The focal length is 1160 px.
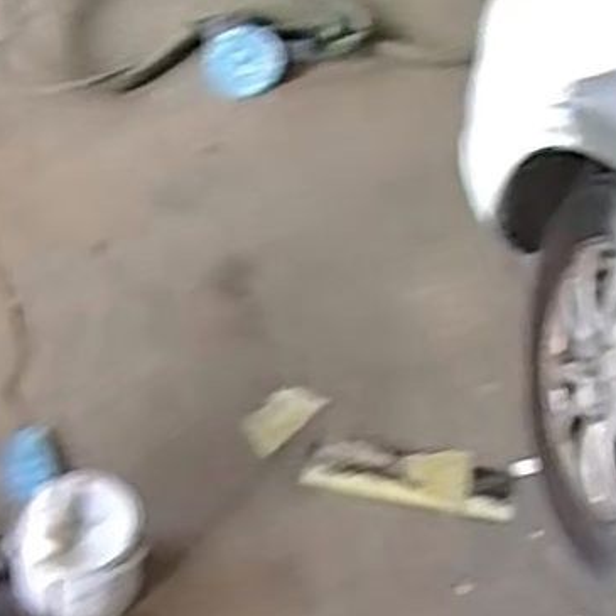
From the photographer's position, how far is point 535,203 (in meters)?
1.799

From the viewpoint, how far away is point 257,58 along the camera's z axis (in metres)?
2.205

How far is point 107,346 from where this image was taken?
1795 millimetres

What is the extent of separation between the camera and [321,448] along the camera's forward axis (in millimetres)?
1711

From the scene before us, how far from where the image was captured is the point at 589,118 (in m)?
1.418

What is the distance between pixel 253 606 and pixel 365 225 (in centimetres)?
69.6

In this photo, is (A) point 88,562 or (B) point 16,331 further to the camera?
(B) point 16,331

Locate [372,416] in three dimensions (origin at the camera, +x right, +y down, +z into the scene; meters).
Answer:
(0.100, 0.168, 1.815)

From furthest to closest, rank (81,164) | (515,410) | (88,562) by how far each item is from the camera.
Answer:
(81,164)
(515,410)
(88,562)

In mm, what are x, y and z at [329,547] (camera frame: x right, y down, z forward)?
(30, 326, 1598)

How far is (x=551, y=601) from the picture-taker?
1600 millimetres

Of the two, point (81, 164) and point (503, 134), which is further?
point (81, 164)

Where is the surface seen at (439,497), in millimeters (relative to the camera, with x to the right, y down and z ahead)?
(190, 273, 1690)

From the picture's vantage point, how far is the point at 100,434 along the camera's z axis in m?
1.703

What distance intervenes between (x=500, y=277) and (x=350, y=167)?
361mm

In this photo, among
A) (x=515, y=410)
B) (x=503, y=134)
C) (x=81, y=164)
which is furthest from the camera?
(x=81, y=164)

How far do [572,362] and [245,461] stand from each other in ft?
1.601

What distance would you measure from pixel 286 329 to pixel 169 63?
64.8cm

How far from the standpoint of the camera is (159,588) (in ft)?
5.036

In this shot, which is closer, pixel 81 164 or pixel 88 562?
pixel 88 562

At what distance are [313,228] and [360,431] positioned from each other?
0.369 m

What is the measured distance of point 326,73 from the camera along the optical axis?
2260 millimetres

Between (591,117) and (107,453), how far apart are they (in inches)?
32.41
